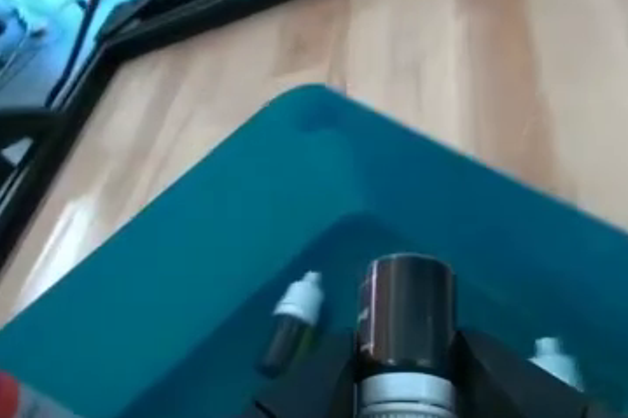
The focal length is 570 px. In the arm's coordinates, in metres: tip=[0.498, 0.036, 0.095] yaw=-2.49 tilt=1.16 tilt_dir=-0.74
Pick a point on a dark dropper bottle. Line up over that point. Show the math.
Dark dropper bottle: at (403, 333)
Where the gripper would land: (409, 357)
Gap right in the picture: about 0.003 m
Gap up in the picture: about -0.005 m (measured parallel to the ground, though from here the point appears above the landing spot)
Picture right, in the arm's axes = (cos(yaw), sin(yaw)) = (cos(-2.49), sin(-2.49)) = (-0.795, -0.606)
Picture up, in the arm's axes = (-sin(yaw), cos(yaw)) = (0.606, -0.795)
Move = gap right * picture right + gap up * picture up = 0.003 * (-0.795, -0.606) + (-0.005) * (0.606, -0.795) = (-0.005, 0.002) m
Goal = tip + move = (0.498, 0.036) + (-0.005, 0.002) = (0.493, 0.038) m
Distance to move = sqrt((-0.005)^2 + 0.002^2) = 0.005 m
Lined up before the move (within 0.02 m)? 0.005 < 0.02, so yes
